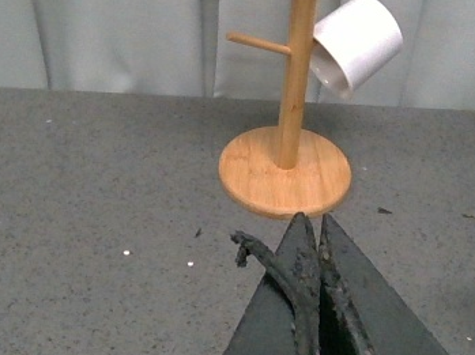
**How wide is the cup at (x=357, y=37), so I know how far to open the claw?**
Around 8.9 centimetres

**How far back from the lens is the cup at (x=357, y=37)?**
Around 45.8 centimetres

